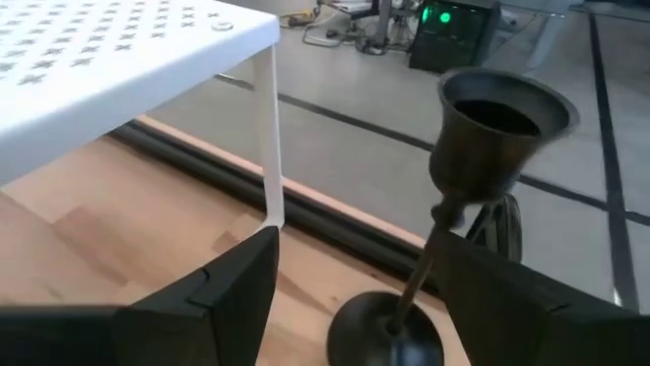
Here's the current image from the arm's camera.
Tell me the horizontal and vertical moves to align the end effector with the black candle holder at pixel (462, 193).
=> 2.7 centimetres right and 2.2 centimetres up should do it.
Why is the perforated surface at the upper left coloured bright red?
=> The perforated surface is white, not bright red.
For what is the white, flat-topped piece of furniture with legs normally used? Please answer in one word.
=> Support
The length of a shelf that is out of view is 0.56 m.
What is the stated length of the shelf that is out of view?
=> 0.56 m
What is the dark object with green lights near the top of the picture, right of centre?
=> A computer tower
